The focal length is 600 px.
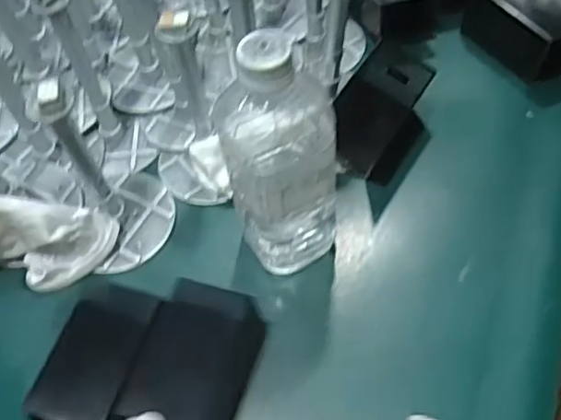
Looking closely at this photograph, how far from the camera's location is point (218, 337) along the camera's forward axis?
37.3cm

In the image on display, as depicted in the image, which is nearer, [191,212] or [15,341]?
[15,341]

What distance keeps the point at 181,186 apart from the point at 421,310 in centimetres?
22.3

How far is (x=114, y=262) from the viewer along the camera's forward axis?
477mm

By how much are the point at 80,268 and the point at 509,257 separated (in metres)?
0.332

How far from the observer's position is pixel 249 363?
16.42 inches

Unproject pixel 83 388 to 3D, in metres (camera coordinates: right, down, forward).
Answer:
(-0.122, 0.111, 0.374)

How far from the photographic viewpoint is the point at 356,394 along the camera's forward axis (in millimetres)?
417

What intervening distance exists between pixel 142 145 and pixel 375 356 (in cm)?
27.8

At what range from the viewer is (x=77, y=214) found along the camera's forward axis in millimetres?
466

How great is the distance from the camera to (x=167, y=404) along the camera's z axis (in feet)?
1.209

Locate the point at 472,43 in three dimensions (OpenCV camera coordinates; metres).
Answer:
(0.187, -0.162, 0.581)

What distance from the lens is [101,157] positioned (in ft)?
1.765

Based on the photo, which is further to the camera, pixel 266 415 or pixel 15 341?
pixel 15 341

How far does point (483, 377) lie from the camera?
410mm

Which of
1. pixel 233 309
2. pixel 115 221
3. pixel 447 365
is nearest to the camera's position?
pixel 233 309

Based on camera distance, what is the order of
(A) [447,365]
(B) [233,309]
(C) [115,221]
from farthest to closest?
1. (C) [115,221]
2. (A) [447,365]
3. (B) [233,309]

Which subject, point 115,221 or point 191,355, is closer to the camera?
point 191,355

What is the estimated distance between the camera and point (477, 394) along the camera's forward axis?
40.6cm

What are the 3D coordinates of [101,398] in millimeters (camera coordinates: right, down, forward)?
(-111, 117, 372)

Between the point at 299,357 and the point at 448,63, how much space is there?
1.046 feet

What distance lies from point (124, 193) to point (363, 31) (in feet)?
0.949

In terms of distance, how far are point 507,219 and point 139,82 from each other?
354 mm
